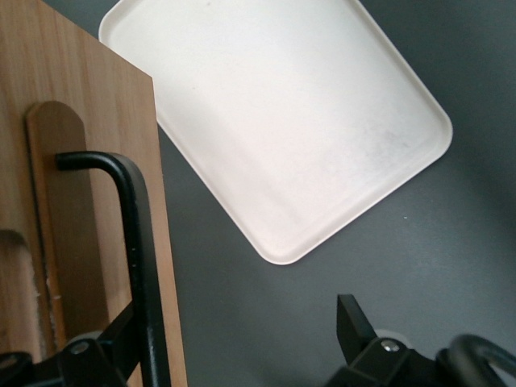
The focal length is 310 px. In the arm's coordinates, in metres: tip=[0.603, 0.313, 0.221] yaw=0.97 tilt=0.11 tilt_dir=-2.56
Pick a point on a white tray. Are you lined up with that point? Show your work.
White tray: pixel (289, 101)
Going straight down, the gripper lands at: (274, 219)
Gap right in the picture ≈ 0.019 m
Gap up in the picture ≈ 0.145 m
Picture right, in the arm's axes = (cos(yaw), sin(yaw)) = (cos(0.97), sin(0.97)) = (0.565, 0.825)
Picture up, in the arm's axes = (-sin(yaw), cos(yaw)) = (-0.825, 0.565)
Move = gap right * picture right + gap up * picture up = 0.019 * (0.565, 0.825) + 0.145 * (-0.825, 0.565) = (-0.109, 0.098) m
Target = tip + move = (0.603, 0.313) + (-0.109, 0.098) = (0.494, 0.411) m
Distance to move = sqrt((-0.109)^2 + 0.098^2) = 0.147 m
Lined up (within 0.02 m)? 0.147 >= 0.02, so no
